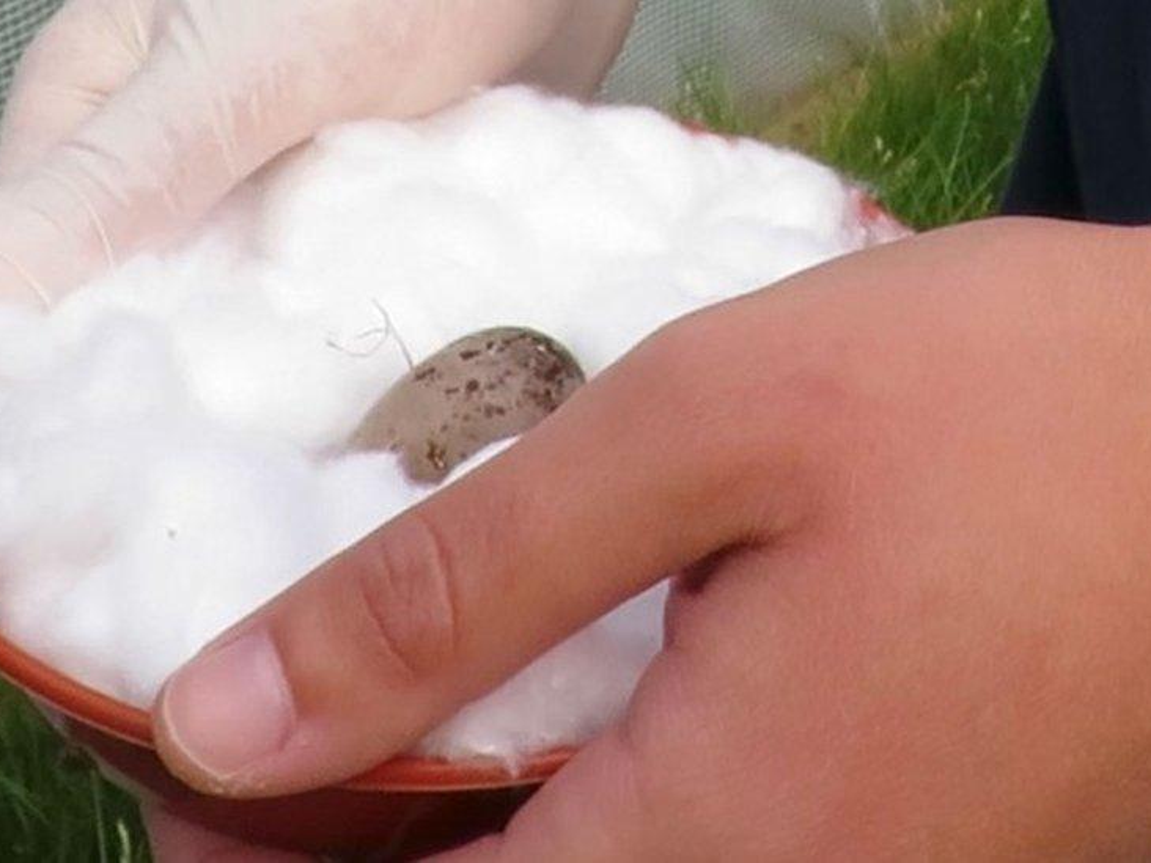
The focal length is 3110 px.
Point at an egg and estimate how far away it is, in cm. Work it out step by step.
Position in the image: (467, 400)
Opposite edges: (354, 450), (568, 352)
Size in pixels = sqrt((568 - 354)^2 + (450 - 352)^2) = 235 px
Actual size: about 2.8 cm
Distance = focal length * actual size / size in pixels = 3110 * 2.8 / 235 = 37.1 cm
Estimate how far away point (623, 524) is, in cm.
30.7
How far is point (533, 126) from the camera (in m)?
0.415
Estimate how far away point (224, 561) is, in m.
0.342
